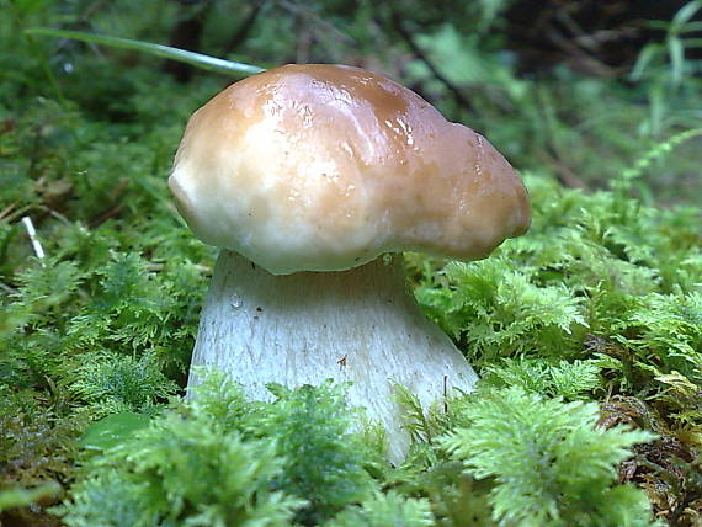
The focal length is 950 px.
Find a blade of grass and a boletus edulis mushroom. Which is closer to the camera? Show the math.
Blade of grass: at (155, 52), depth ≈ 29.8 cm
Boletus edulis mushroom: at (335, 230), depth ≈ 20.7 cm
Compare the depths: 20.7 < 29.8
Answer: boletus edulis mushroom
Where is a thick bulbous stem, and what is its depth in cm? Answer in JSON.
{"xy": [329, 336], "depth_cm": 23.6}
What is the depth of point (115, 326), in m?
0.27
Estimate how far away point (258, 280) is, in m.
0.24
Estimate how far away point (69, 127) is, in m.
0.38
